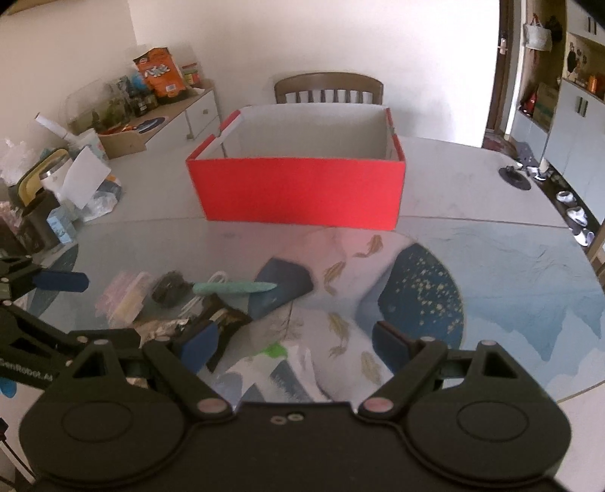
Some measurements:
(1) does the sideboard seen at [164, 113] exceed 14 inches in distance from the camera
Options: Yes | No
Solution: Yes
(2) distance from the sideboard seen at [164, 113] to point [200, 279]?
Options: 32.4 inches | 66.2 inches | 7.7 inches | 15.8 inches
Solution: 32.4 inches
(3) Looking at this photo, what's the depth of point [394, 279]?
Options: 5.9 inches | 12.3 inches
Solution: 12.3 inches
(4) Distance from point [394, 279] to point [407, 222]?
Options: 3.0 inches | 4.3 inches
Solution: 4.3 inches
(5) How far is point [407, 222] beyond point [70, 393] as seen from the camera?
Options: 8.8 inches | 13.0 inches
Solution: 13.0 inches
(6) Point [114, 309] or point [200, 279], which one's closer?
Options: point [200, 279] | point [114, 309]
Solution: point [114, 309]
(7) depth check: point [289, 313] vs point [222, 114], which is farther
Options: point [222, 114] | point [289, 313]
Solution: point [222, 114]
(8) In the actual world, point [114, 309] is how far from point [289, 313]?
Options: 12.1 inches | 4.9 inches | 19.0 inches | 7.7 inches
Solution: 7.7 inches
